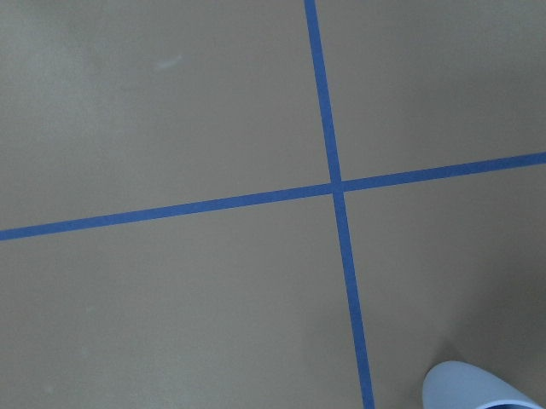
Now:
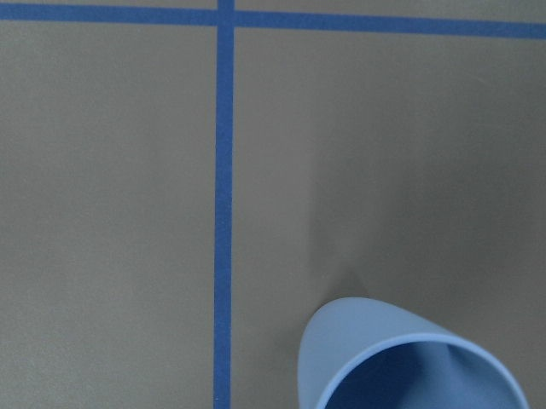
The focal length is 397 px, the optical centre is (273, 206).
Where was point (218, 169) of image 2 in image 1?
[348, 285]
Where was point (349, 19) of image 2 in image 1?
[419, 173]
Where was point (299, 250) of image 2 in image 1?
[410, 332]
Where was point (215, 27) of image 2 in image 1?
[331, 194]
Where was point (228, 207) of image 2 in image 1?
[358, 309]
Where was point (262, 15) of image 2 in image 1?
[360, 181]
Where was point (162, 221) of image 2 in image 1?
[317, 324]
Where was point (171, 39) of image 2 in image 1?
[304, 207]
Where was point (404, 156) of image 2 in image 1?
[474, 258]
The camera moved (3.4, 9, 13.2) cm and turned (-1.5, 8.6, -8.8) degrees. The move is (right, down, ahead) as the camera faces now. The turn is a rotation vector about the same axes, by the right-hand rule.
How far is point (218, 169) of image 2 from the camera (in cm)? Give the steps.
In image 1: (348, 285)
Lens distortion: small
Corrected for the turn = (348, 285) rotated by (1.5, -8.6, 8.8) degrees = (276, 279)
Parallax in y = 279 - 169 = 110 px
Pixels from centre = 279 - 206 = 73 px
Depth = (focal length * move down - pixels from centre * move ahead) / parallax = (397 * 9 - 73 * 13.2) / 110 = (3573 - 963.6) / 110 = 2609.4 / 110 = 23.7 cm
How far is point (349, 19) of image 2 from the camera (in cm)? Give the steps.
In image 1: (419, 173)
Lens distortion: small
Corrected for the turn = (419, 173) rotated by (1.5, -8.6, 8.8) degrees = (359, 182)
Parallax in y = 182 - 19 = 163 px
Pixels from centre = 182 - 206 = -24 px
Depth = (focal length * move down - pixels from centre * move ahead) / parallax = (397 * 9 - (-24) * 13.2) / 163 = (3573 - (-316.8)) / 163 = 3889.8 / 163 = 23.9 cm
